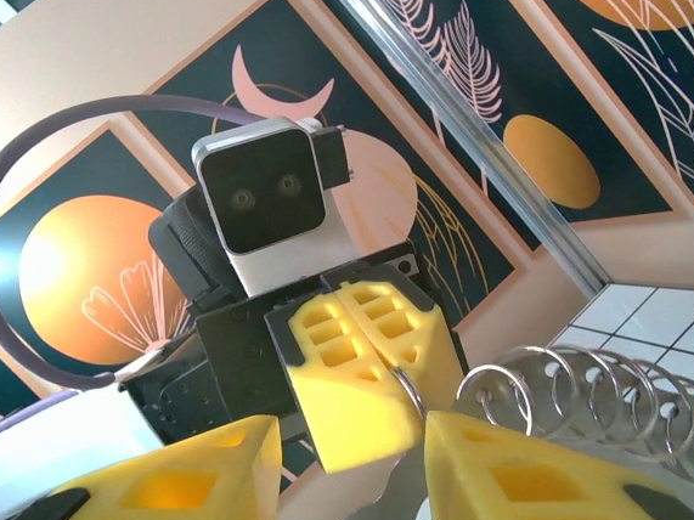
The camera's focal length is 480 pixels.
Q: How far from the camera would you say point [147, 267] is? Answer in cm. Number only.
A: 73.8
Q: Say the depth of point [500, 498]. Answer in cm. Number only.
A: 6.1
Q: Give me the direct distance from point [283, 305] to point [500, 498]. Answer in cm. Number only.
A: 12.0
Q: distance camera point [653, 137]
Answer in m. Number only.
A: 0.542
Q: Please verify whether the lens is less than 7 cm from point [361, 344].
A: no
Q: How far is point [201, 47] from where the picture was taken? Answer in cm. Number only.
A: 74.6
